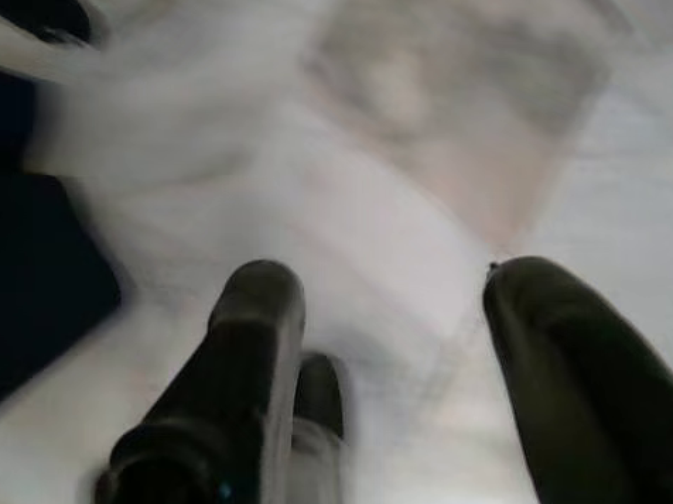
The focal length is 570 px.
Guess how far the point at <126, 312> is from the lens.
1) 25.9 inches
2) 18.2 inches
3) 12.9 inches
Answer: 1
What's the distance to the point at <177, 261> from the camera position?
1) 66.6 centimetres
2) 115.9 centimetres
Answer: 1
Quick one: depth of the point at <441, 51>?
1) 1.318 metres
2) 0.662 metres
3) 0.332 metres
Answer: 2
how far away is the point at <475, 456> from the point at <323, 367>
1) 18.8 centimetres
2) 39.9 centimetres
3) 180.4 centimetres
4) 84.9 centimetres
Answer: 1
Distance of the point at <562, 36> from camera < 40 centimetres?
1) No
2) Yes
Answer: 1
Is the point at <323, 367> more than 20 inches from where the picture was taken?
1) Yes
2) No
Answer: 1
